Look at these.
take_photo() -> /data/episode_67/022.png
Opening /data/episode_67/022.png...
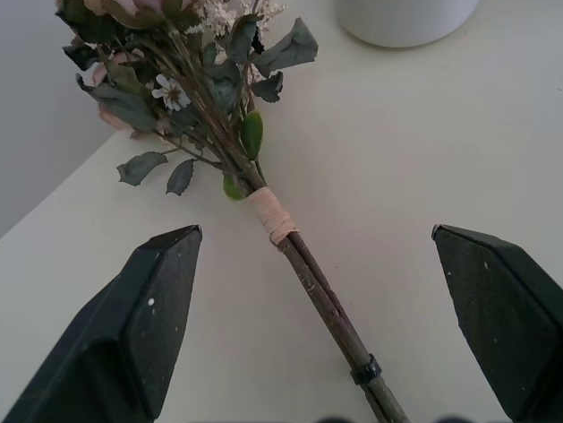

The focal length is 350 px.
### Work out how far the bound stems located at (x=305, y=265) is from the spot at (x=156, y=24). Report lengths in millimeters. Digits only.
134

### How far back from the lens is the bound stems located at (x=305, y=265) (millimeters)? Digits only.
155

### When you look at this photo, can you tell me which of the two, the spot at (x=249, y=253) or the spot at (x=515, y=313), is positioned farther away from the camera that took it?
spot at (x=249, y=253)

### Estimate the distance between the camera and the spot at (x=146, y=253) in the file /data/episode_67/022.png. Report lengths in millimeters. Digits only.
75

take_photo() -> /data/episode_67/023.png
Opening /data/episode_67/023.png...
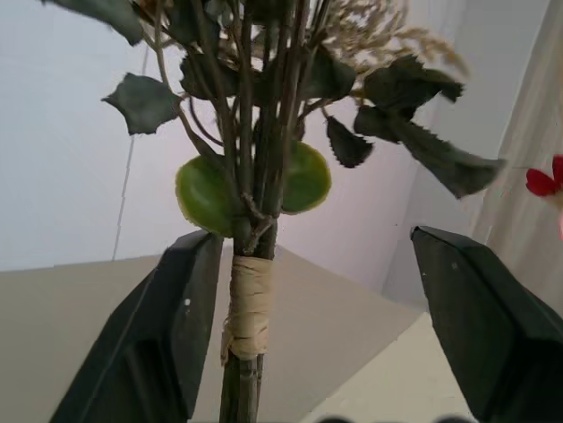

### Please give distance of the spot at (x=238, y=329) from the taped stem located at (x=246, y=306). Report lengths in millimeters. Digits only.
7

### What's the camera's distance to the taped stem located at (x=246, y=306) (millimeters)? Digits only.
98

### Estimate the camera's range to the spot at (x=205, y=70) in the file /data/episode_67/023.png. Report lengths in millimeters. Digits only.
95

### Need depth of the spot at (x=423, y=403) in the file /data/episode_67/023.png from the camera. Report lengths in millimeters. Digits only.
389

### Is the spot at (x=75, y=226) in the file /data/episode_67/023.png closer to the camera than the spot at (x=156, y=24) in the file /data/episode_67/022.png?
No

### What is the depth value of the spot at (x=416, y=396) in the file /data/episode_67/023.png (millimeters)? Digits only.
397

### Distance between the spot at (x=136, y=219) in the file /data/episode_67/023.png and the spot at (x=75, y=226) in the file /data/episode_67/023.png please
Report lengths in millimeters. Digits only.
97

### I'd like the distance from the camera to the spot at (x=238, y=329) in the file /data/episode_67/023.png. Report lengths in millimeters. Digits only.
99

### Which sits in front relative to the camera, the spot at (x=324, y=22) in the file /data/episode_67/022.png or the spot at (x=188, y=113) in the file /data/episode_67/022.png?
spot at (x=188, y=113) in the file /data/episode_67/022.png

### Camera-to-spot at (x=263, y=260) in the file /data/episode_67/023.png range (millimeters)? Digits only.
100

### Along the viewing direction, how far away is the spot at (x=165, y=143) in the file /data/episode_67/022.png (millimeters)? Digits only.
223

